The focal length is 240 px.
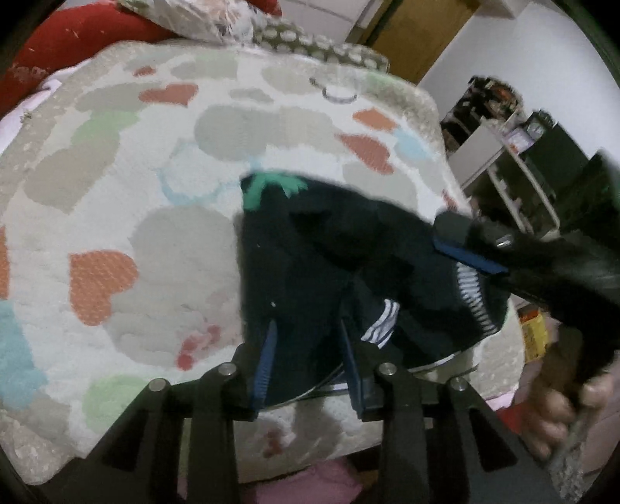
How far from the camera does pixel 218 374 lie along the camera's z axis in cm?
7.1

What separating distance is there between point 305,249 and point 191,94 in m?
0.29

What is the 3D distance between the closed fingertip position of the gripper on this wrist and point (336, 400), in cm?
6.5

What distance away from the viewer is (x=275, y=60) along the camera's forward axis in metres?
0.39

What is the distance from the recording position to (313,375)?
12.2 cm

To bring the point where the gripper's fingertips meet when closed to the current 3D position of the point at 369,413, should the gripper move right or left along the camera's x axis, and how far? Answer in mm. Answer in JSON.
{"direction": "right", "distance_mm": 20}

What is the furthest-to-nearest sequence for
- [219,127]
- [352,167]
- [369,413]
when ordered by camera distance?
[352,167] → [219,127] → [369,413]

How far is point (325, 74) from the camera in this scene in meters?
0.44

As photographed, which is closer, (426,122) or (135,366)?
(135,366)

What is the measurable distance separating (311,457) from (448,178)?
0.49m

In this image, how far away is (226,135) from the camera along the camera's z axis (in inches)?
8.55

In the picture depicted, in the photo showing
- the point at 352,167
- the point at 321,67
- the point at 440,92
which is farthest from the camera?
the point at 440,92

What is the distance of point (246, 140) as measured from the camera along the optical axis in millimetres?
226

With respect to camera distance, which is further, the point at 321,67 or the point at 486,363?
the point at 321,67

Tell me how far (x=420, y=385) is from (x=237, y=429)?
11.2 centimetres

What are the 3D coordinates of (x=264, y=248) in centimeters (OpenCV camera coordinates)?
(-2.7, -0.8, 14.7)

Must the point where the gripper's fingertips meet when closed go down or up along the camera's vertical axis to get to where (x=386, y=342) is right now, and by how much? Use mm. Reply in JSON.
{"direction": "down", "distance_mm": 23}

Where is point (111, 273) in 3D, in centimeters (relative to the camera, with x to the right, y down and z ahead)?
(-13.1, 0.9, 12.0)

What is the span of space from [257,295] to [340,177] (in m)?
0.17

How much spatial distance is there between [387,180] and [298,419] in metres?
0.28

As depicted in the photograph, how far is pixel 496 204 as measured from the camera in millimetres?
1153

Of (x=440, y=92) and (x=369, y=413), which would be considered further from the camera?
(x=440, y=92)

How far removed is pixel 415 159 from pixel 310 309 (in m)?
0.35

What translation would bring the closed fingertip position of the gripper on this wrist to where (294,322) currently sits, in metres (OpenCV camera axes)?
(-0.007, 0.001, 0.002)

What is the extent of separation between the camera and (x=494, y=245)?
0.10m

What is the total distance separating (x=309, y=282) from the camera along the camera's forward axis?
0.470 feet

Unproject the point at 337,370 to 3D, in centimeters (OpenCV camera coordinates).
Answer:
(1.7, 6.2, 12.5)
